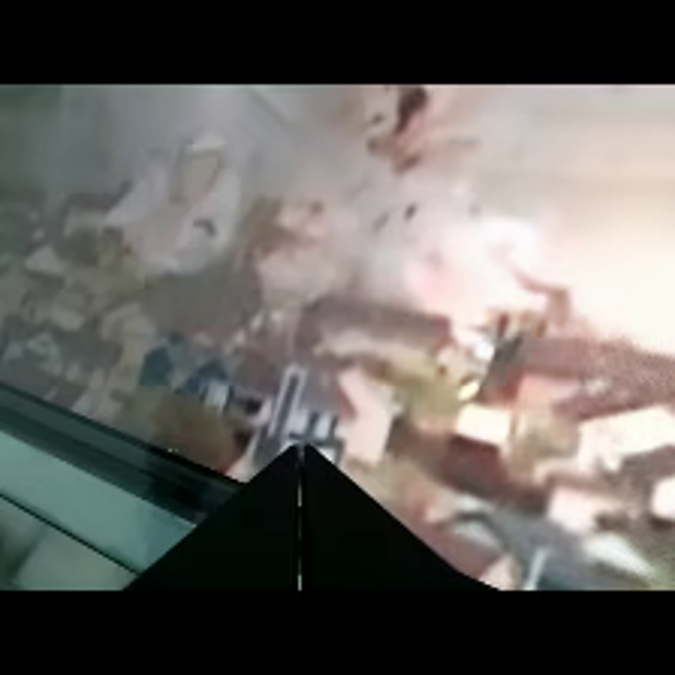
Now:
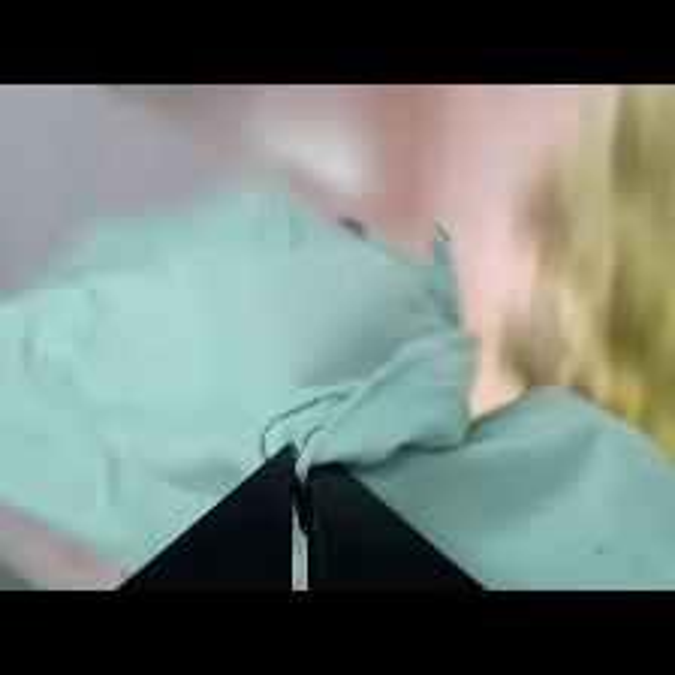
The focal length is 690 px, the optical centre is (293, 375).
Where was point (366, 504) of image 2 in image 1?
on the gripper
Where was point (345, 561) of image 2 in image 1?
on the gripper
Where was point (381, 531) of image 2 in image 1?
on the gripper
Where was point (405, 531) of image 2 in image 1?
on the gripper
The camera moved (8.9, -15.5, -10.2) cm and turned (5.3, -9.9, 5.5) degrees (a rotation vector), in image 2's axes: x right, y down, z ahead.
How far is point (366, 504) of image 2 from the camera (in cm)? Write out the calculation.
Same point in image 1: it moves with the camera, so can't triangulate
Depth by eye ≈ 15.5 cm
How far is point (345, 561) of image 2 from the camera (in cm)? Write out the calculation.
Same point in image 1: it moves with the camera, so can't triangulate
Depth by eye ≈ 13.3 cm
